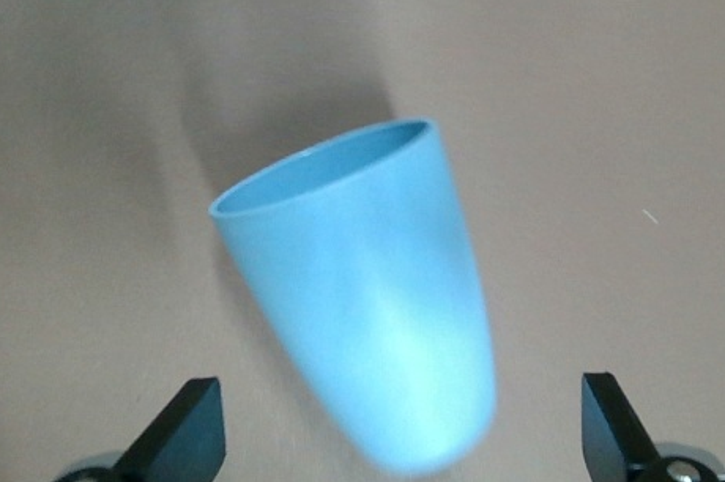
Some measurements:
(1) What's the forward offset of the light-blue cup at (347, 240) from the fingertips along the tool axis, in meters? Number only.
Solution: 0.011
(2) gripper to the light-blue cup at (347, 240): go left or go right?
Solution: left
